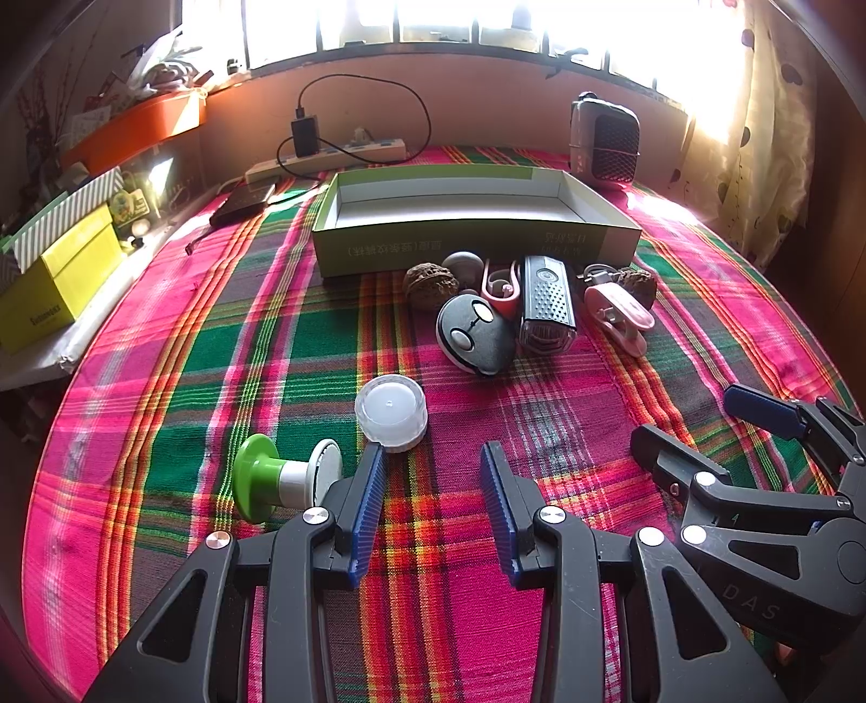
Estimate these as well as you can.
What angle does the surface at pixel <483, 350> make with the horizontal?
24°
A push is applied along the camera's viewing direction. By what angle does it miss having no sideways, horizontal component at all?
44°
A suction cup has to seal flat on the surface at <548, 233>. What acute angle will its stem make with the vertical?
89°
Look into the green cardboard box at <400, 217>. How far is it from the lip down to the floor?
3.4 cm
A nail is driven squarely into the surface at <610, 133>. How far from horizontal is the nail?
10°
